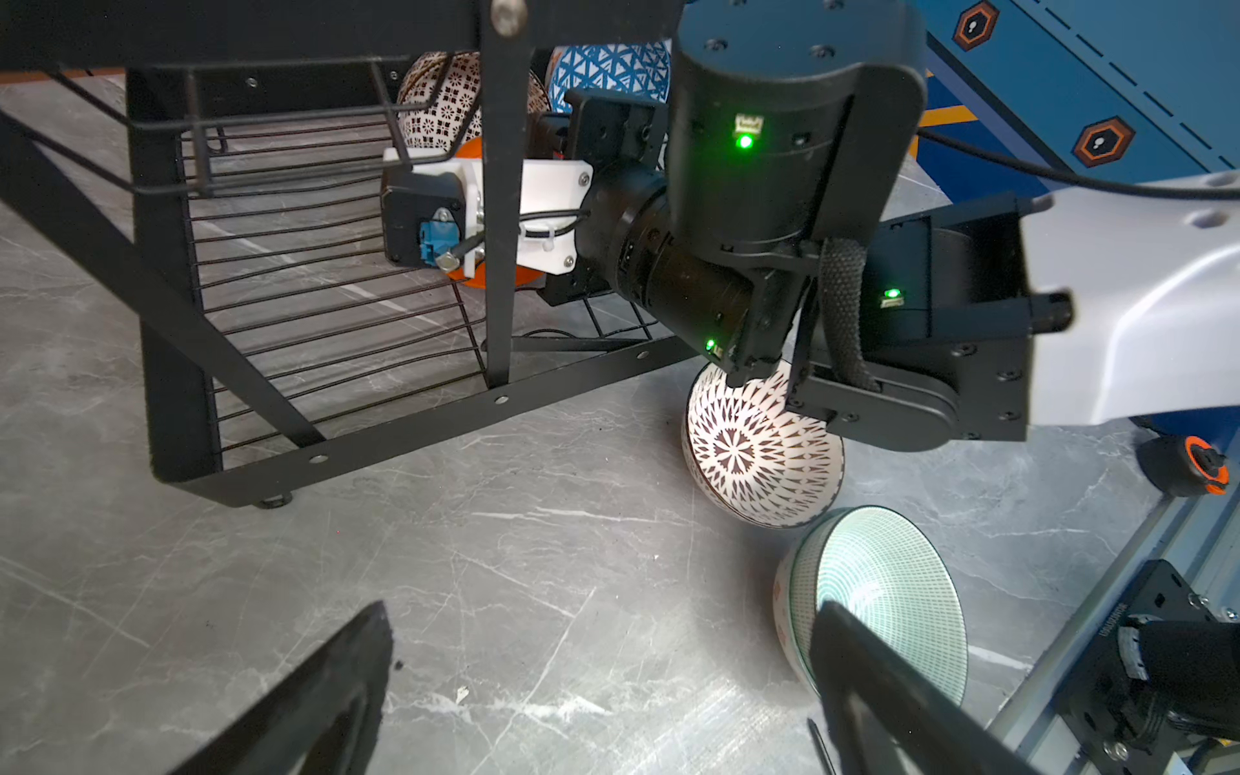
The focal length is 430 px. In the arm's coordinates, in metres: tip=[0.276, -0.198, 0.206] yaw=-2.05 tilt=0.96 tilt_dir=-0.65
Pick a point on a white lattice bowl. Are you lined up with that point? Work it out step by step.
White lattice bowl: pixel (867, 563)
Where the gripper would land if it went straight down: (526, 623)
Error right in the picture ≈ 0.224 m
Error up in the picture ≈ 0.029 m
Picture right, in the arm's axes = (cos(yaw), sin(yaw)) = (cos(-2.05), sin(-2.05)) = (-0.461, -0.887)
Picture up, in the arm's axes = (-sin(yaw), cos(yaw)) = (0.887, -0.461)
Move = error right × picture right + error up × picture up = 0.224 × (-0.461, -0.887) + 0.029 × (0.887, -0.461) = (-0.078, -0.212) m
Goal = tip + move = (0.276, -0.198) + (-0.078, -0.212) = (0.198, -0.410) m
Length of the move = √((-0.078)² + (-0.212)²) = 0.226 m
Lined up (within 0.02 m)? 0.226 ≥ 0.02, so no
